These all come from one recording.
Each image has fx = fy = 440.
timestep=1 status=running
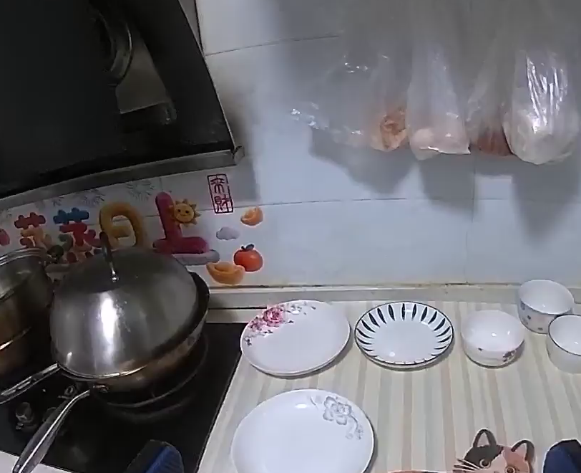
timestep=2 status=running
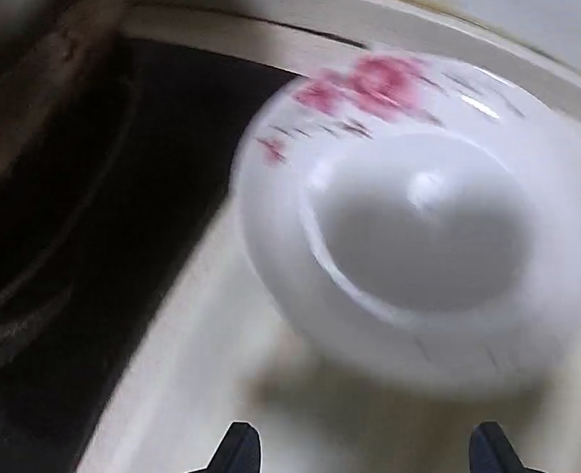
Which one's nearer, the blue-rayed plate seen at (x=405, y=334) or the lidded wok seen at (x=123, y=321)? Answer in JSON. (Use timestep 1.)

{"value": "lidded wok"}

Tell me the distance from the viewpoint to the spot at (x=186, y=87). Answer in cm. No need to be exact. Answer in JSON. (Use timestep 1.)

{"value_cm": 62}

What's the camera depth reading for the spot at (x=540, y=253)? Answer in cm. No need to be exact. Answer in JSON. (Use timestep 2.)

{"value_cm": 23}

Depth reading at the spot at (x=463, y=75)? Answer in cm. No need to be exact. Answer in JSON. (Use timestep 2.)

{"value_cm": 25}

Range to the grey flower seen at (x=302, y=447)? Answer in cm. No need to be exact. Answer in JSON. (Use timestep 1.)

{"value_cm": 59}

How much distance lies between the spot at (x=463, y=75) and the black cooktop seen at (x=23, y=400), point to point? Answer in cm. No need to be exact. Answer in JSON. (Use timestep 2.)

{"value_cm": 33}

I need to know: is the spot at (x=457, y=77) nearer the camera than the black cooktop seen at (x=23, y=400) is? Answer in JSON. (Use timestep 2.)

{"value": false}

